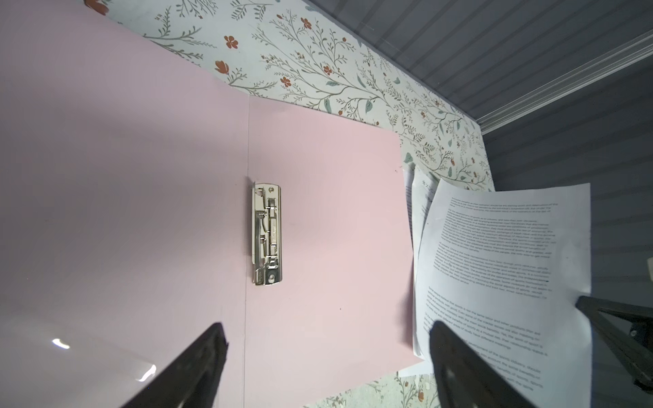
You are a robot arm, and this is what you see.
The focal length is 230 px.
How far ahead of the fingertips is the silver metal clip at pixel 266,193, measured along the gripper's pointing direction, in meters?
~0.166 m
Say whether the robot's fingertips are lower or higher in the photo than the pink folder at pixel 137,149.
lower
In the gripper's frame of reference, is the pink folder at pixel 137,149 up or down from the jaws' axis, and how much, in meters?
up: 0.039 m
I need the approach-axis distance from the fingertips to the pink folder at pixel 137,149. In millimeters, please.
~136 mm
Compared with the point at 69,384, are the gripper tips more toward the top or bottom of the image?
top
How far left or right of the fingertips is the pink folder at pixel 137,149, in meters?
left: 0.160 m
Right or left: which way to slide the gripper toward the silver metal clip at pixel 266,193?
left
